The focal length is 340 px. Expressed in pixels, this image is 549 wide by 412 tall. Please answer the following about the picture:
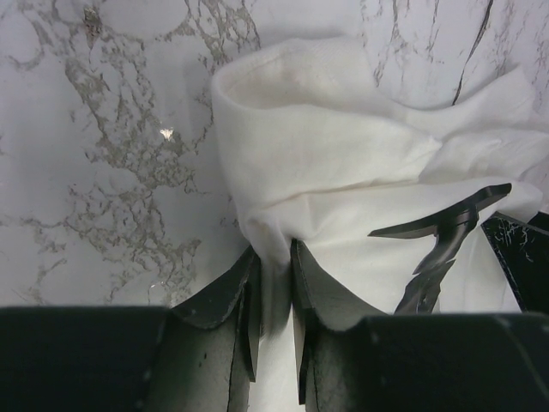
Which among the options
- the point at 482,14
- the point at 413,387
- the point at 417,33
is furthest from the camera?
the point at 482,14

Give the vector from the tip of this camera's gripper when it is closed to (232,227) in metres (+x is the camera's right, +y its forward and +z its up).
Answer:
(-0.018, -0.008, 0.010)

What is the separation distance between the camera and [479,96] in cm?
19.7

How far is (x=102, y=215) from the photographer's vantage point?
0.360ft

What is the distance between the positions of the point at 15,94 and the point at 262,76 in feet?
0.239

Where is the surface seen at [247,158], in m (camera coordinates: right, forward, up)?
(-0.012, 0.126, 0.018)

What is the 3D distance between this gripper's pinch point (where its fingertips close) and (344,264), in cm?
3.7

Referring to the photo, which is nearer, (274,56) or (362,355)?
(362,355)

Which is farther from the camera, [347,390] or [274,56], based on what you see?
[274,56]

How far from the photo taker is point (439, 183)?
19.7 centimetres

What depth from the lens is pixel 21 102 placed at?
0.286 ft

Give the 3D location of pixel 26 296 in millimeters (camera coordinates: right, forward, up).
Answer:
(-81, 106, -28)

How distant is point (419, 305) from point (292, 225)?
0.119m

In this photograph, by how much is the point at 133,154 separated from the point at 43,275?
0.158 ft

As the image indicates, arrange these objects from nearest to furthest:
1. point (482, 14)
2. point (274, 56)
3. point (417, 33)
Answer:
point (274, 56), point (417, 33), point (482, 14)

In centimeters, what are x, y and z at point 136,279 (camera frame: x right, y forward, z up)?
(-5.3, 12.5, -2.7)

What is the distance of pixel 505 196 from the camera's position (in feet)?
0.693

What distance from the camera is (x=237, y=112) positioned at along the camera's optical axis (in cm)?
11.8

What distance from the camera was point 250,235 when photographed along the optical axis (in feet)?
0.432

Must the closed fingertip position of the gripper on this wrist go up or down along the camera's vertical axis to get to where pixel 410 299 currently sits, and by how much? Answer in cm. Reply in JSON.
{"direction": "down", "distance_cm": 3.5}

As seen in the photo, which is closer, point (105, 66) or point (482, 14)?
point (105, 66)

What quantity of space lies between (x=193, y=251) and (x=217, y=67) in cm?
7.0

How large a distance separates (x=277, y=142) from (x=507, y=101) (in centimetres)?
17.2

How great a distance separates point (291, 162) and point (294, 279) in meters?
0.049

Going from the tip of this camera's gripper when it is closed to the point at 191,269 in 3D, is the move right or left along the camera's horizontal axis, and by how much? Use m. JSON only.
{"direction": "left", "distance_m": 0.034}

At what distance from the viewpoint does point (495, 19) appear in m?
0.185

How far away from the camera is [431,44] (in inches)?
6.46
